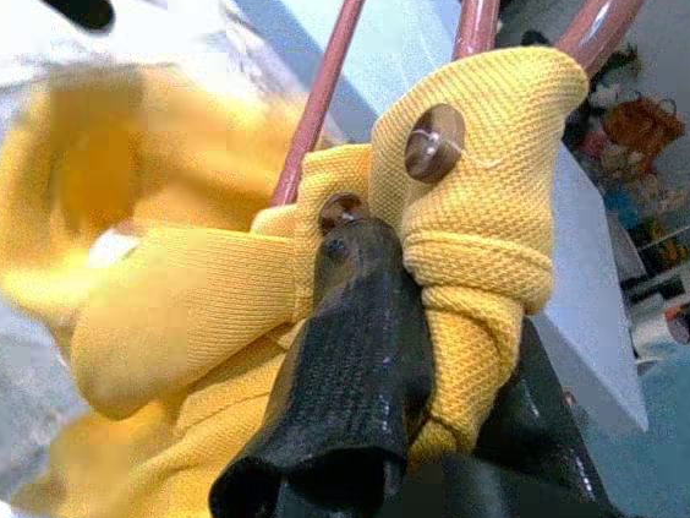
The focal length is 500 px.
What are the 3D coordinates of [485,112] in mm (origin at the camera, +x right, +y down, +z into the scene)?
(19, -20, 66)

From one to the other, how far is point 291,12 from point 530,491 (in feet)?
1.626

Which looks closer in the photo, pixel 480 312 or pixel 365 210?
pixel 480 312

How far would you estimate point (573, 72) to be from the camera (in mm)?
66

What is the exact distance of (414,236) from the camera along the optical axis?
6.5 centimetres

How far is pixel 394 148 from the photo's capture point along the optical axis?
7.7 centimetres

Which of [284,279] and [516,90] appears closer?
[516,90]

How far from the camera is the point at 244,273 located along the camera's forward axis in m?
0.103

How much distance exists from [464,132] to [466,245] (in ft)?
0.054

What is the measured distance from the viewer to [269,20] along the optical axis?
48.7 cm

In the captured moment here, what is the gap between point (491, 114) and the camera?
6.6 centimetres

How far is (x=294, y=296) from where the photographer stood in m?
0.100

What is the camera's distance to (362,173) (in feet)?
0.305

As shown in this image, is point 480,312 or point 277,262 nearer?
point 480,312

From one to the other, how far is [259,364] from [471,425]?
0.194 feet

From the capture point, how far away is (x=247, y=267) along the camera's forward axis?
0.338ft

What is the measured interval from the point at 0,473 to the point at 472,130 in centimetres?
93.1

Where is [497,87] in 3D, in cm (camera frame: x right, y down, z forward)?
(2.1, -2.3, 6.6)

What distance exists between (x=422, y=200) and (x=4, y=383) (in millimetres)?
954

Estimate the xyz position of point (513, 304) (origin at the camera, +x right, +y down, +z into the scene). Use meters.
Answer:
(0.021, 0.006, 0.060)
